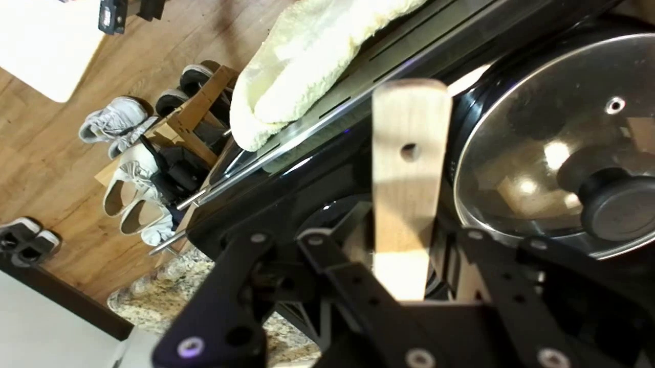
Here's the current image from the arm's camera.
If you measured from the camera, would the spot at pixel <260, 70> or the spot at pixel <596, 59> be closer?
A: the spot at pixel <596, 59> B: the spot at pixel <260, 70>
Answer:
A
Roughly how far is the spot at pixel <516, 82> from the spot at pixel <260, 70> in the actual scene?
A: 8 centimeters B: 28 centimeters C: 15 centimeters D: 54 centimeters
Answer:
B
So how far is the spot at pixel <428, 60> from the spot at pixel <596, 59>?
A: 11 centimeters B: 3 centimeters C: 6 centimeters D: 2 centimeters
Answer:
A
So how far away from us is the spot at pixel <408, 234> in this picture?
A: 16 centimeters B: 7 centimeters C: 11 centimeters
Answer:
A
i need the depth for the spot at pixel <428, 60>
A: 7 centimeters B: 30 centimeters C: 14 centimeters
Answer:
B
